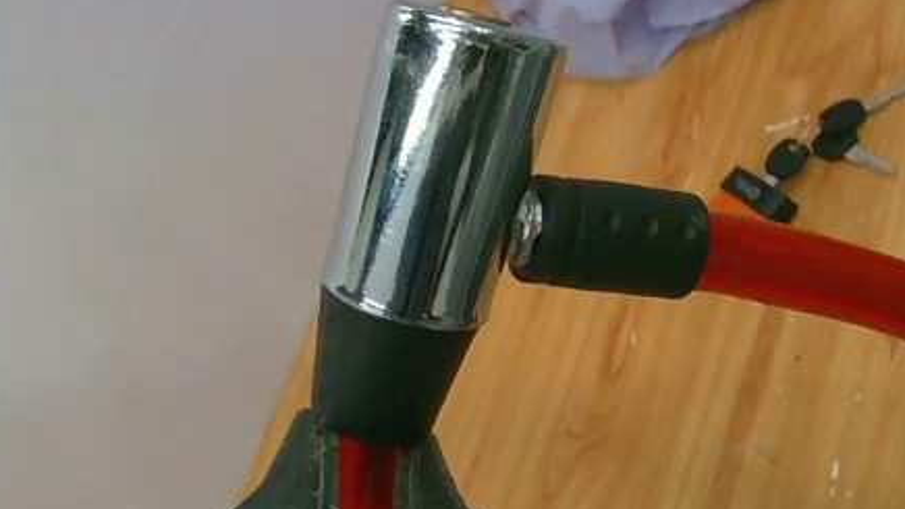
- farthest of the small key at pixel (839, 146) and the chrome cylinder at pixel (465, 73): the small key
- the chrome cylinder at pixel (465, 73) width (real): 22 millimetres
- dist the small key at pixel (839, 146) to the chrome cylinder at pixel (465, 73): 467 millimetres
